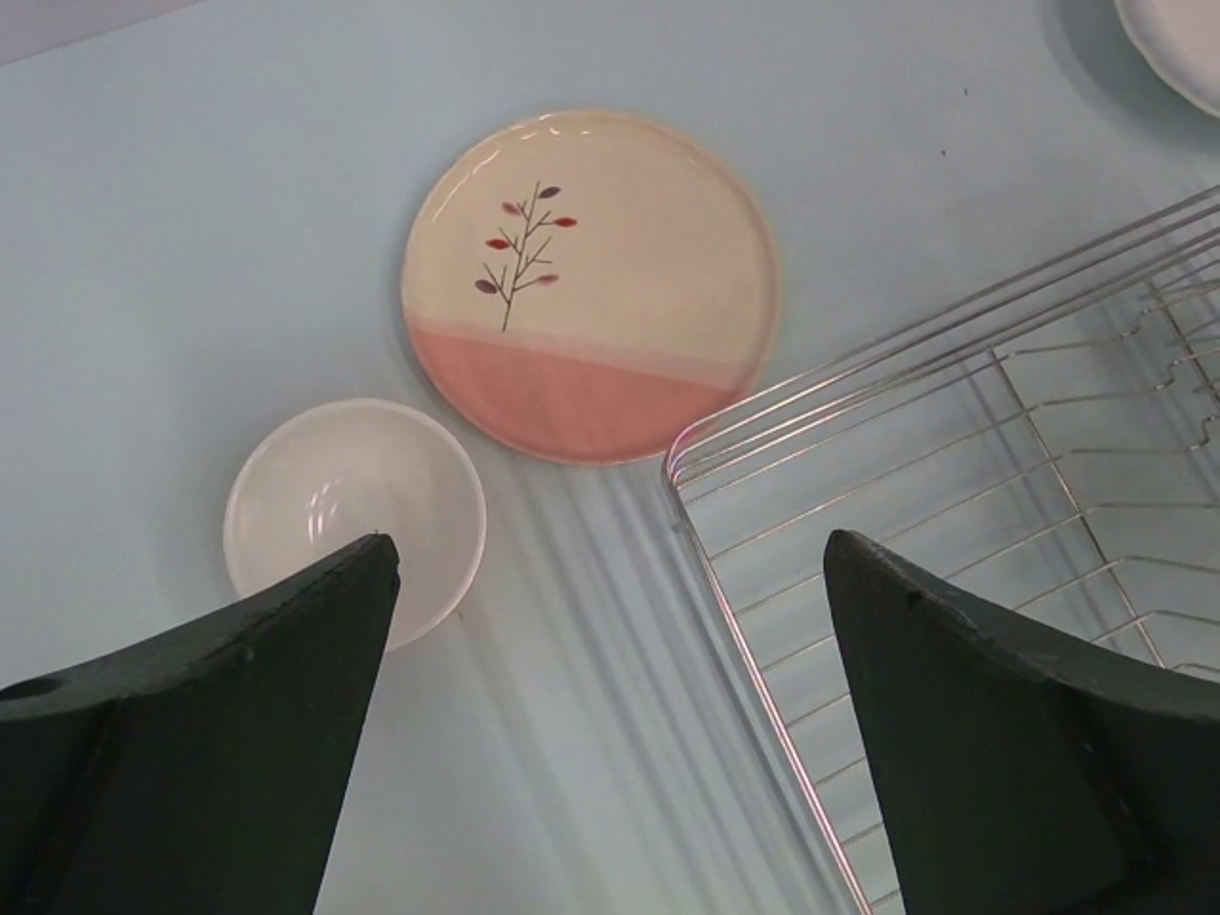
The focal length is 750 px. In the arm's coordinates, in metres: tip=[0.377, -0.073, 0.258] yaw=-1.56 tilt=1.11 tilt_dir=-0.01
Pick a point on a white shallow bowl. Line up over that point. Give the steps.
White shallow bowl: at (353, 467)
Where the gripper would land: (591, 602)
Gap right in the picture ≈ -0.124 m
Gap up in the picture ≈ 0.069 m
Picture right, in the arm's axes = (cos(yaw), sin(yaw)) = (cos(-1.56), sin(-1.56)) = (0.011, -1.000)
Picture up, in the arm's axes = (-sin(yaw), cos(yaw)) = (1.000, 0.011)
Move = gap right × picture right + gap up × picture up = -0.124 × (0.011, -1.000) + 0.069 × (1.000, 0.011) = (0.068, 0.125) m
Goal = tip + move = (0.377, -0.073) + (0.068, 0.125) = (0.445, 0.052) m
Length of the move = √(0.068² + 0.125²) = 0.142 m
Lined up before the move (within 0.02 m)? 0.142 ≥ 0.02, so no
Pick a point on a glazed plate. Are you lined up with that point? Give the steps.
Glazed plate: at (591, 267)
Where the gripper would land: (591, 602)
Gap right in the picture ≈ -0.001 m
Gap up in the picture ≈ 0.185 m
Picture right, in the arm's axes = (cos(yaw), sin(yaw)) = (cos(-1.56), sin(-1.56)) = (0.011, -1.000)
Picture up, in the arm's axes = (-sin(yaw), cos(yaw)) = (1.000, 0.011)
Move = gap right × picture right + gap up × picture up = -0.001 × (0.011, -1.000) + 0.185 × (1.000, 0.011) = (0.185, 0.003) m
Goal = tip + move = (0.377, -0.073) + (0.185, 0.003) = (0.562, -0.070) m
Length of the move = √(0.185² + 0.003²) = 0.185 m
Lined up (within 0.02 m)? 0.185 ≥ 0.02, so no
